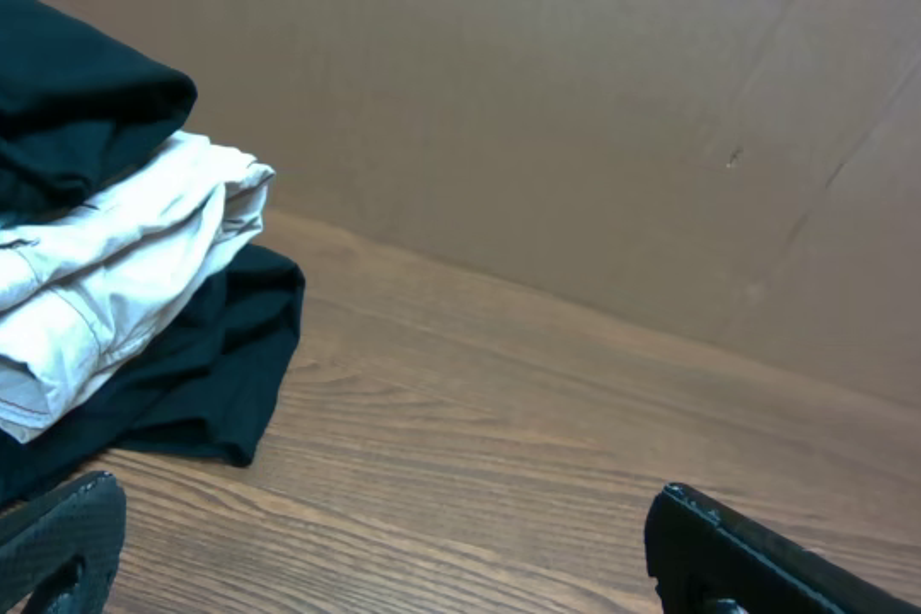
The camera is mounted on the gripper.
Prompt: how far is the dark cloth at (x=7, y=108) in front of gripper along the direction its pointing
Measure in centimeters. Reply in plain English.
Response: 18 centimeters ahead.

Prompt: You're trying to reach the dark cloth at (x=7, y=108). Move left or right? Reply in plain English.
Response: Should be left.

Prompt: In the wrist cam, what up/down offset separates the end effector's pointing axis from the dark cloth at (x=7, y=108)? Measure in centimeters. Reply in plain English.
Response: It's 5 centimeters up.

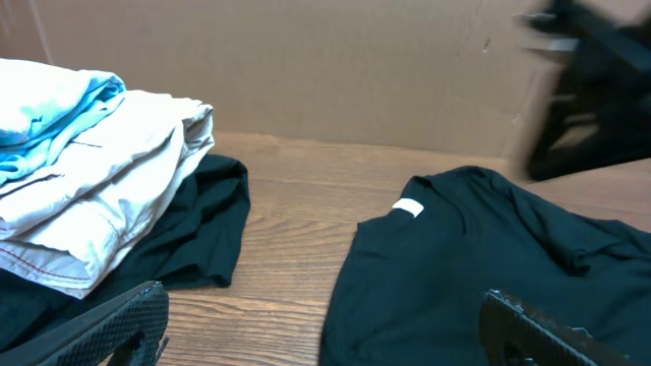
Prompt: how far is the dark cloth at (x=489, y=239) in front of gripper along the direction its pointing
Measure in centimeters. Reply in plain English.
Response: 26 centimeters ahead.

Prompt: You're trying to reach the dark cloth at (x=489, y=239). Move left or right? Reply in plain English.
Response: Should be right.

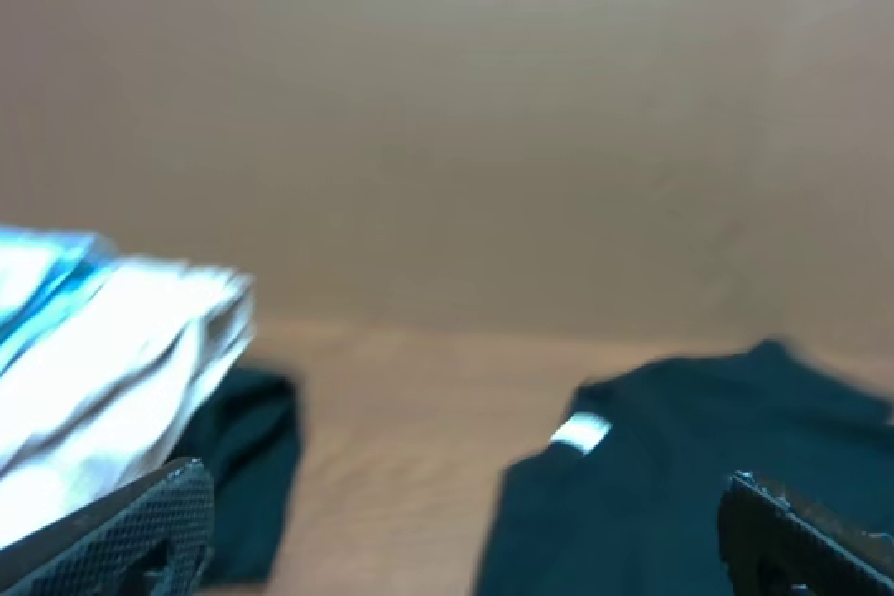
Prompt: how far is the dark fabric at (x=603, y=530) in front of gripper along the direction its pointing
Measure in centimeters. Reply in plain English.
Response: 19 centimeters ahead.

Prompt: You're trying to reach the dark fabric at (x=603, y=530). Move left or right? Reply in plain English.
Response: Should be right.

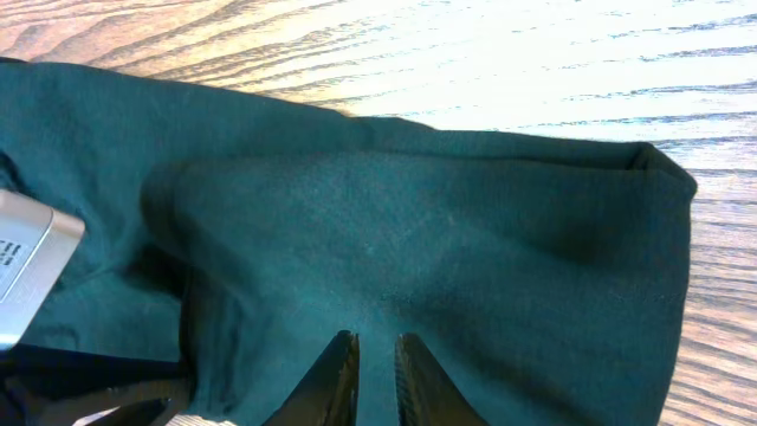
Prompt: how far is the dark fabric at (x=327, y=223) in front of gripper along the direction its pointing
Measure in centimeters. Reply in plain English.
Response: 8 centimeters ahead.

Prompt: You're trying to reach the dark fabric. Move left or right? Reply in plain English.
Response: Should be left.

